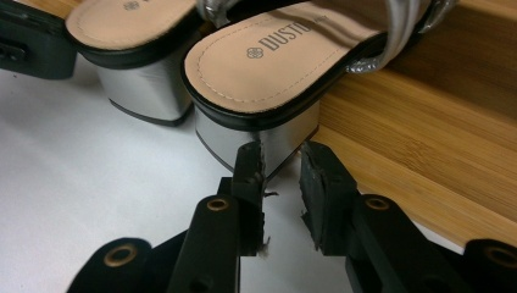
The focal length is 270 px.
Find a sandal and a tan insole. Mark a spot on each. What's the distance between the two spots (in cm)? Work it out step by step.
Sandal: at (262, 67), depth ≈ 8.3 cm
Tan insole: at (112, 25), depth ≈ 11.5 cm
Offset across the image ≈ 7.1 cm
Depth offset = 11.5 − 8.3 = 3.2 cm
Straight-line distance = √(offset across the image² + depth offset²) = √(7.1² + 3.2²) = 7.8 cm
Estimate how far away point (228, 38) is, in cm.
9.1
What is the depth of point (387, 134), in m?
0.149
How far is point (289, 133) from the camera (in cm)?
10.2
